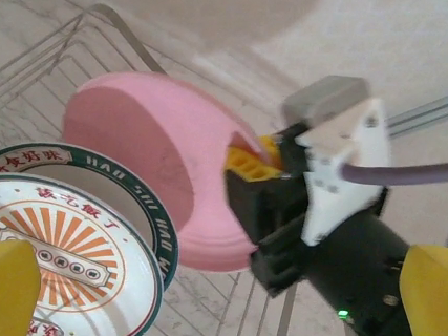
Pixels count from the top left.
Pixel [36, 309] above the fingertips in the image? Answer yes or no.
no
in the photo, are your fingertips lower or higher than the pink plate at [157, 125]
lower
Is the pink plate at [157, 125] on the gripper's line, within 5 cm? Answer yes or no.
no
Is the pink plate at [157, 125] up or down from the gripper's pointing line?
down
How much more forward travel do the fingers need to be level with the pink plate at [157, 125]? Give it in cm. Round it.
20
